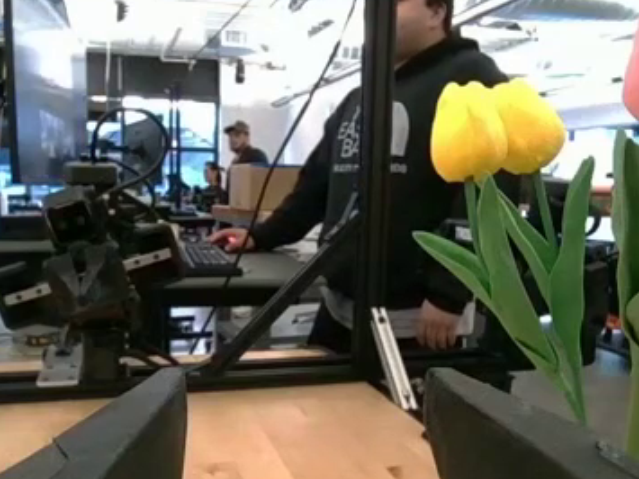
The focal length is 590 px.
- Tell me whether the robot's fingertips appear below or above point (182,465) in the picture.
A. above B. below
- A. above
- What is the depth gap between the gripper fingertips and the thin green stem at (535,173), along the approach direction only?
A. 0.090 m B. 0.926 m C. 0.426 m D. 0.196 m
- D. 0.196 m
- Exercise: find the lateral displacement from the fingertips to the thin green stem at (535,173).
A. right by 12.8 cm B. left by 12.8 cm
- A. right by 12.8 cm
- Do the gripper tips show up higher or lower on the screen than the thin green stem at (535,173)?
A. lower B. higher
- A. lower
